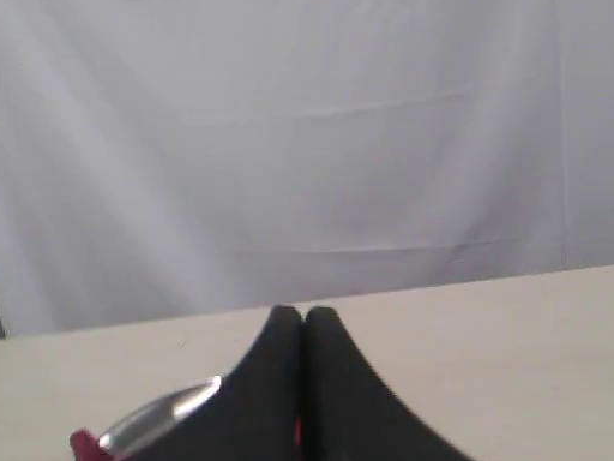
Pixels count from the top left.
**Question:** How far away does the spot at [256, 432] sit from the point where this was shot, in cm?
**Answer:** 7.2 centimeters

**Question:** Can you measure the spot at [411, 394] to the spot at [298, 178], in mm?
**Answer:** 465 millimeters

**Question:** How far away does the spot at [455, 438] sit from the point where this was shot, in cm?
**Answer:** 48.6 centimeters

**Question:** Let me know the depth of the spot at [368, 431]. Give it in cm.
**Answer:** 7.4 centimeters

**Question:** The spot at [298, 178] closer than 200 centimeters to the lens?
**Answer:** yep

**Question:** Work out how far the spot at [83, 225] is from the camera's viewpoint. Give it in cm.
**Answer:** 97.7 centimeters

